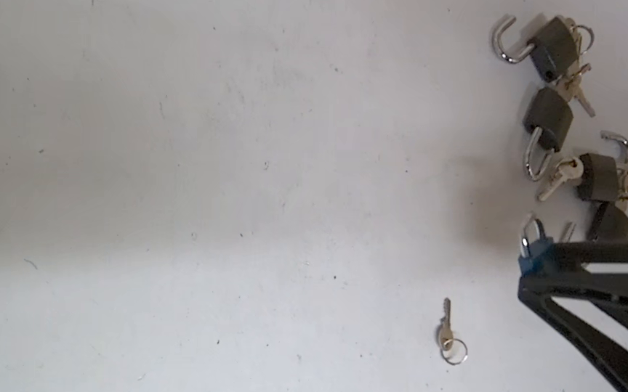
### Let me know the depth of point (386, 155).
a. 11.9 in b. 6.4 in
a. 11.9 in

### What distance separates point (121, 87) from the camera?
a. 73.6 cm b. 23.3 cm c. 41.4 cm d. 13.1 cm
b. 23.3 cm

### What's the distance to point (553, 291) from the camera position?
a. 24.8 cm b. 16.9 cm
a. 24.8 cm

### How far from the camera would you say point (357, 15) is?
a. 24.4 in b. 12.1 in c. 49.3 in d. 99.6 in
b. 12.1 in

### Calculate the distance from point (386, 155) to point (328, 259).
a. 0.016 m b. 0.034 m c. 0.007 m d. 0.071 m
d. 0.071 m

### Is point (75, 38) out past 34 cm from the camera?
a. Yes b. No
b. No

